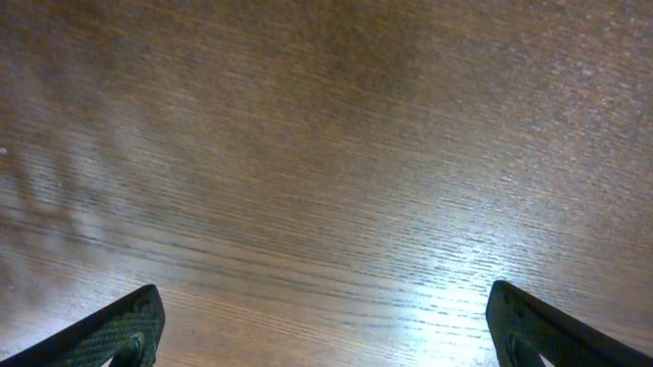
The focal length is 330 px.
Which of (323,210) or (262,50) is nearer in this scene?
(262,50)

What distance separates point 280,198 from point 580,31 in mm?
132

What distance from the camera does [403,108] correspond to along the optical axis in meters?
0.13

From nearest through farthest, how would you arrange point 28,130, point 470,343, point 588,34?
point 588,34 < point 28,130 < point 470,343

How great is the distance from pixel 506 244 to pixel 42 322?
0.26 meters

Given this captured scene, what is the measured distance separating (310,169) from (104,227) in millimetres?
110

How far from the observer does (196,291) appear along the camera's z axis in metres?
0.17

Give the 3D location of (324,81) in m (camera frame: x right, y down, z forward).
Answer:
(-0.001, -0.041, 0.130)

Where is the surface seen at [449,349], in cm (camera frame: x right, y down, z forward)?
(6.5, 8.9, 17.6)

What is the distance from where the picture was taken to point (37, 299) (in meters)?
0.18

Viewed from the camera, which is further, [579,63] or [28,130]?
[28,130]

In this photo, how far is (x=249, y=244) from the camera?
0.529 ft

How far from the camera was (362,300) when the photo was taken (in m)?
0.17

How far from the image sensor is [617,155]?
133 mm

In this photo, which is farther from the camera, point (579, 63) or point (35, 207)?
point (35, 207)

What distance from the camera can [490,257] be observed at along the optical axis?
0.15 meters

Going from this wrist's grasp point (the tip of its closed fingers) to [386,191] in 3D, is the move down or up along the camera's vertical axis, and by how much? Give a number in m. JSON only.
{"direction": "up", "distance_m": 0.031}

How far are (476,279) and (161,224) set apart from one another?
0.15 meters

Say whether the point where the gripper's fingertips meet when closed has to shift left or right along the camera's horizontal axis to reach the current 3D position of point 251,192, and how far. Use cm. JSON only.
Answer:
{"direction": "left", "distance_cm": 3.4}

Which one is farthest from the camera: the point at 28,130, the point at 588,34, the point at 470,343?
the point at 470,343

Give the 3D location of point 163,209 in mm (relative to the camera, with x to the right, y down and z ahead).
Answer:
(-78, 12, 158)

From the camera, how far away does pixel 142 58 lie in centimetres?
13.2

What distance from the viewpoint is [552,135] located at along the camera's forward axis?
13.1 centimetres

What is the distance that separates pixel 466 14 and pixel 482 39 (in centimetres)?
1.1

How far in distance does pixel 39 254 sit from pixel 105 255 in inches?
1.48

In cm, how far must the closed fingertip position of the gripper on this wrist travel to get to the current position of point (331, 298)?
7.8

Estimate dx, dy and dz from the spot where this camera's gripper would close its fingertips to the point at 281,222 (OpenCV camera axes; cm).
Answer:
(-2.1, -1.6, 6.0)
